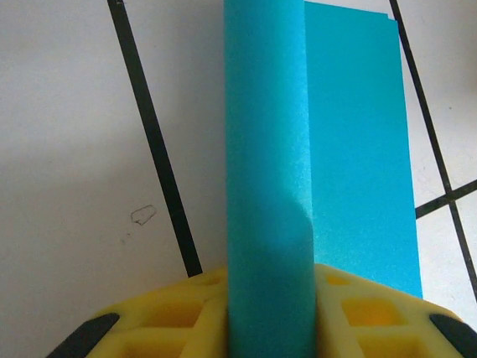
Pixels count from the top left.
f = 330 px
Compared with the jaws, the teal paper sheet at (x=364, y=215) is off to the right.
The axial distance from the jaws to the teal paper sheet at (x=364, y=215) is 2 centimeters.
